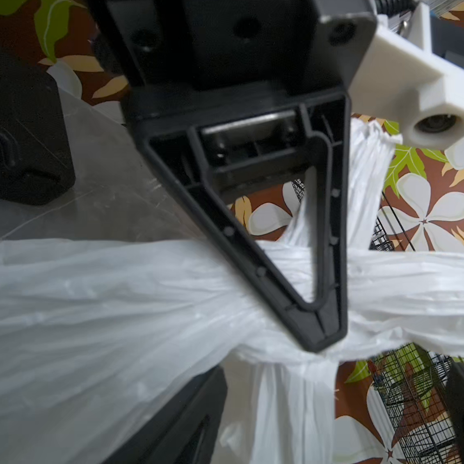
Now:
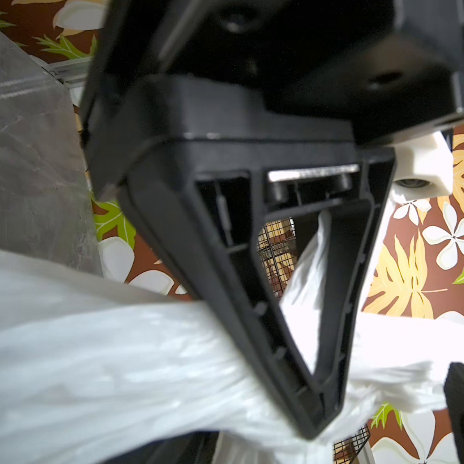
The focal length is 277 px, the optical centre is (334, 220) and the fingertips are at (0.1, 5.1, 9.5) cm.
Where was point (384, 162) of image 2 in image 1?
[330, 101]
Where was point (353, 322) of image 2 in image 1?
[342, 253]
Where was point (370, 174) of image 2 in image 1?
[314, 116]
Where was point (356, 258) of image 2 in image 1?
[325, 192]
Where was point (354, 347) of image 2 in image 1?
[353, 279]
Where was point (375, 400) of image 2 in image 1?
[391, 335]
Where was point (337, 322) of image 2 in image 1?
[321, 252]
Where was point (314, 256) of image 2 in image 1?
[302, 205]
